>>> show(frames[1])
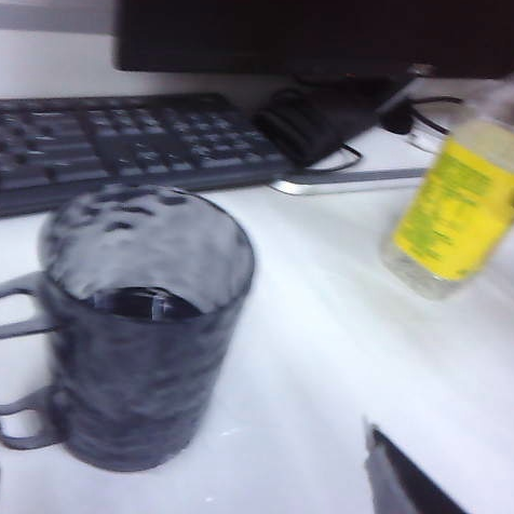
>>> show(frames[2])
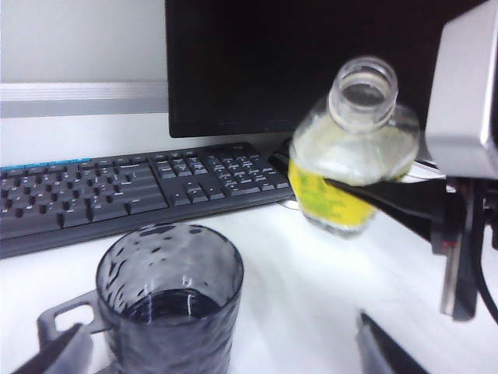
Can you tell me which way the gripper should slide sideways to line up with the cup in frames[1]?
Left.

